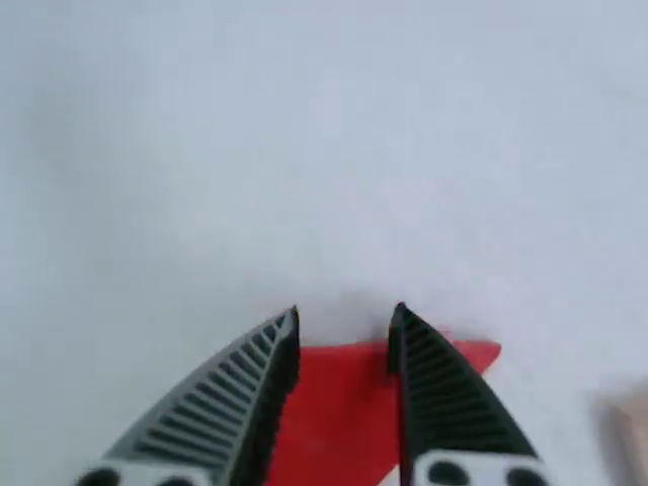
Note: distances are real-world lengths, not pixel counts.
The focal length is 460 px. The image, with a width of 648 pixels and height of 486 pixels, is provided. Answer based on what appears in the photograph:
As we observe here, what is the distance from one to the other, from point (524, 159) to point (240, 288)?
10.0 cm

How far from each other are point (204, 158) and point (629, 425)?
159 mm

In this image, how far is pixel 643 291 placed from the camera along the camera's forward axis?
5.54 inches

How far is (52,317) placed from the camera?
0.163 meters

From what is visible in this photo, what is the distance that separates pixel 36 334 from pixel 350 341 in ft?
0.367

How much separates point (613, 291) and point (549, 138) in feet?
0.169

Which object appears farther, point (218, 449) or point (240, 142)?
point (240, 142)

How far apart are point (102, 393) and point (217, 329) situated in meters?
0.049

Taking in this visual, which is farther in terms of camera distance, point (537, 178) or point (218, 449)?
point (537, 178)

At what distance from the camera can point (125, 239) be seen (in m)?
0.158

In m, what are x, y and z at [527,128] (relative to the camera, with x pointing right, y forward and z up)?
(0.063, 0.142, 0.036)

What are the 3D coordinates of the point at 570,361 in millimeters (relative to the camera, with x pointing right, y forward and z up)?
(78, 146, -38)

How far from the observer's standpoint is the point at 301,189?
0.150m

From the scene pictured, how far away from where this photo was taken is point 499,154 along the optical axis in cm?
14.4

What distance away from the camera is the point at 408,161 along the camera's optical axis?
14.6 cm

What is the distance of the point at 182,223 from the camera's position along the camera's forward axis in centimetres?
15.5

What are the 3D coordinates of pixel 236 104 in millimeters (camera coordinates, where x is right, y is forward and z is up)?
(-29, 150, 45)

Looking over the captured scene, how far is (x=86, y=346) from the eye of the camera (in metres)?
0.162

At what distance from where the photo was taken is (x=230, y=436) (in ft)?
0.272

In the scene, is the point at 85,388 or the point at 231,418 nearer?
the point at 231,418

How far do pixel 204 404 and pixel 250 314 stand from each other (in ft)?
0.219
